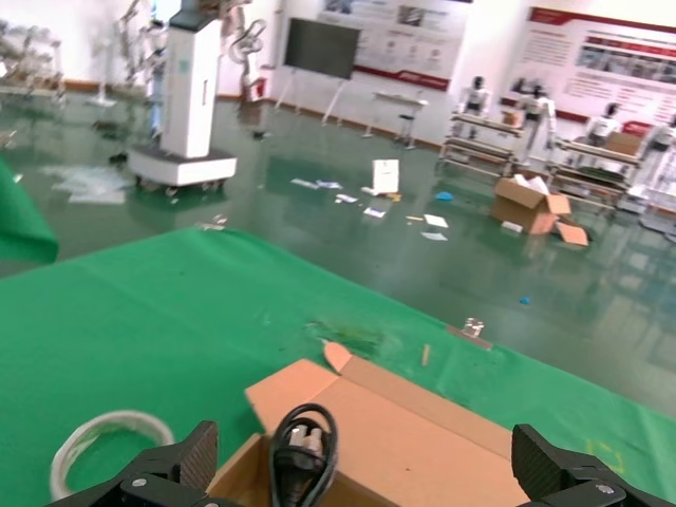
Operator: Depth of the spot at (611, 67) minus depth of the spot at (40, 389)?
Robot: 533.2 cm
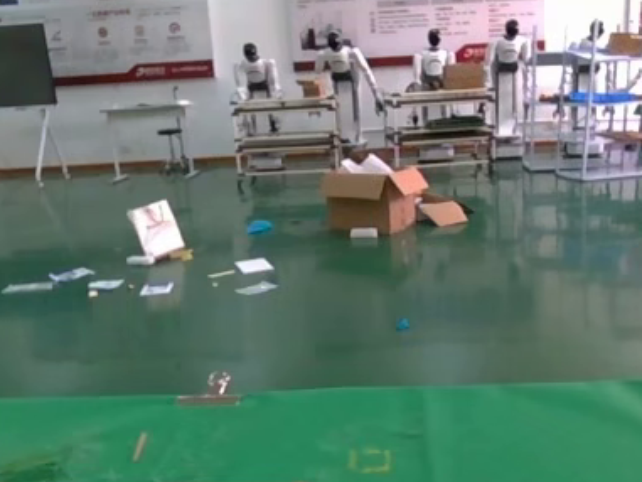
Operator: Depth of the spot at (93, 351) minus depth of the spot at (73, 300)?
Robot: -65.5 cm
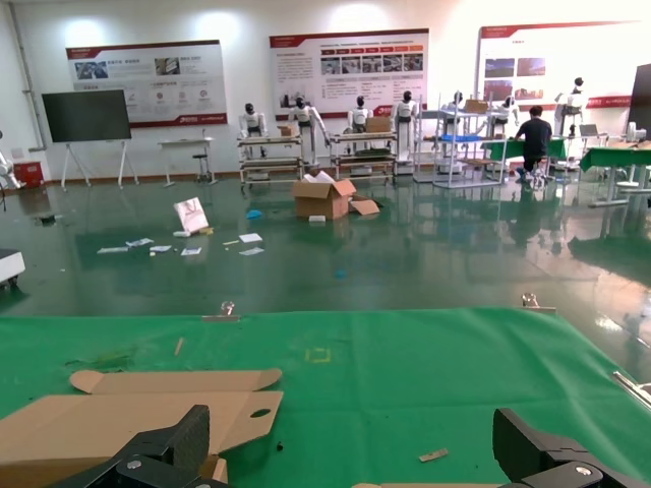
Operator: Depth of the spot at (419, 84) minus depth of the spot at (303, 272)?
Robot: 372.2 cm
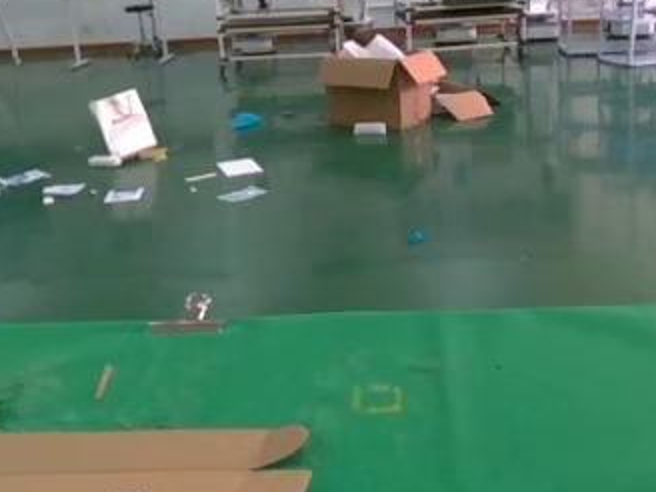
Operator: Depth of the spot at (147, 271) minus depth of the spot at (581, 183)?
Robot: -58.6 cm
